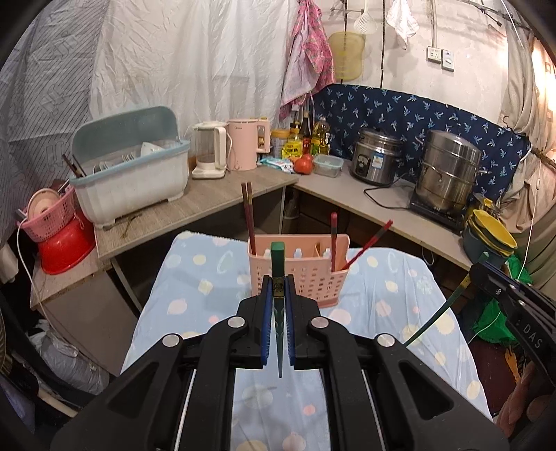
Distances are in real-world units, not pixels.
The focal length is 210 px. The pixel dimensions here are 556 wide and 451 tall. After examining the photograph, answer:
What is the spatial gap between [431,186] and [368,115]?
65.9 cm

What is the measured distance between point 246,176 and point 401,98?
983 millimetres

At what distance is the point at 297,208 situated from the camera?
1120 millimetres

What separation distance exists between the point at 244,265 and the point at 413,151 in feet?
3.74

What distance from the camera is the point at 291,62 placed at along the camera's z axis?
1.04 meters

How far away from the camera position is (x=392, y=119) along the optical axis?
1.01 meters

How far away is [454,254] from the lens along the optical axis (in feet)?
1.85

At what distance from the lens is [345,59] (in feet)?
3.56

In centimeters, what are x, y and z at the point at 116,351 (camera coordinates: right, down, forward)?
(-63.6, 49.6, 54.4)

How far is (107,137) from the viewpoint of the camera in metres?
0.52

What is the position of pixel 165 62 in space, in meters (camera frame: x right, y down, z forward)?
(-0.443, -0.642, 0.571)

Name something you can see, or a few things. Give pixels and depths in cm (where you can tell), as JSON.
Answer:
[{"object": "L-shaped counter", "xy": [215, 201], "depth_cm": 67.9}, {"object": "dish rack", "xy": [132, 180], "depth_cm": 50.0}, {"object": "pink utensil basket", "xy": [306, 278], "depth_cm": 37.1}, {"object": "red basin", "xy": [67, 248]}, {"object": "green chopstick", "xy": [278, 257], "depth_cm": 11.3}, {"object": "rice cooker", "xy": [377, 156], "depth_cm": 91.0}]

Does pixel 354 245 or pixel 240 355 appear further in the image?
pixel 354 245

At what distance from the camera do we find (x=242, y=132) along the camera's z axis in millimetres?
852

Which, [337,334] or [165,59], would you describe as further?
[165,59]

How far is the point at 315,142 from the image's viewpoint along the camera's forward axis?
117.2cm

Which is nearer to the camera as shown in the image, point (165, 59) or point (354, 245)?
point (165, 59)

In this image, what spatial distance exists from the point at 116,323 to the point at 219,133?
2.675 feet
